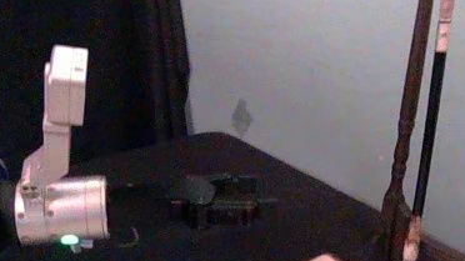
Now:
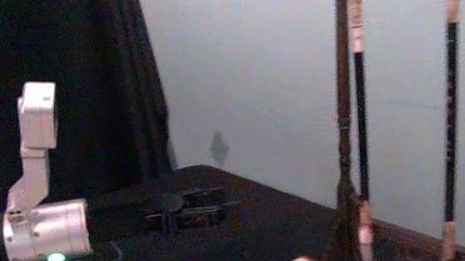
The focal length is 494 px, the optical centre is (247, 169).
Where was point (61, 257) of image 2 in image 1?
[75, 239]
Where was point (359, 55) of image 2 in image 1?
[442, 55]
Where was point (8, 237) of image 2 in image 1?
[19, 214]
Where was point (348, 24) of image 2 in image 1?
[432, 16]
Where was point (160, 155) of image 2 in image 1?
[177, 117]
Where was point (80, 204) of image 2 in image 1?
[100, 183]
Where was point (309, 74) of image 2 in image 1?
[355, 54]
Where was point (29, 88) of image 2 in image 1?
[58, 54]
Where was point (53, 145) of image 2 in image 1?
[78, 120]
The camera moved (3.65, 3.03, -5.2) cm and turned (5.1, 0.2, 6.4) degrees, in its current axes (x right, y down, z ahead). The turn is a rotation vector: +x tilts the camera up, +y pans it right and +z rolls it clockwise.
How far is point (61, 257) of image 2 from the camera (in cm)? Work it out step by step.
In image 1: (75, 239)
Lens distortion: small
Corrected for the turn = (75, 239) rotated by (-5.1, -0.2, -6.4) degrees = (81, 304)
Parallax in y = 304 − 257 = 47 px
Pixels from centre = 304 − 169 = 135 px
Depth = (focal length × move down − pixels from centre × move ahead) ÷ parallax = (494 × 3.03 − 135 × (-5.2)) ÷ 47 = (1496.82 − (-702)) ÷ 47 = 2198.82 ÷ 47 = 46.8 cm
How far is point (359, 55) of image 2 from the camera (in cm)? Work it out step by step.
In image 1: (442, 55)
Lens distortion: small
Corrected for the turn = (442, 55) rotated by (-5.1, -0.2, -6.4) degrees = (425, 80)
Parallax in x = 425 − 359 = 66 px
Pixels from centre = 425 − 247 = 178 px
Depth = (focal length × move right − pixels from centre × move ahead) ÷ parallax = (494 × 3.65 − 178 × (-5.2)) ÷ 66 = (1803.1 − (-925.6)) ÷ 66 = 2728.7 ÷ 66 = 41.3 cm
